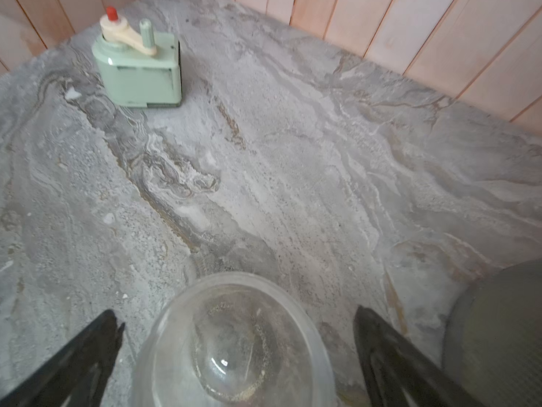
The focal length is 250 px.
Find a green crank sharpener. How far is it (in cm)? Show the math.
Location: (137, 59)
Edges: (94, 58), (179, 55)
Apparent size = √((179 - 94)² + (58 - 55)²) = 85 px
True size ≈ 8.3 cm
Depth = focal length × true size / apparent size = 250 × 8.3 / 85 = 24.4 cm
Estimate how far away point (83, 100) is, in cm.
30.4
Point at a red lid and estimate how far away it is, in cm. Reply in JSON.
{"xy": [111, 13], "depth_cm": 23.1}
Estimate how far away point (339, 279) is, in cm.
21.3
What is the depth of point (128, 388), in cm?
17.4
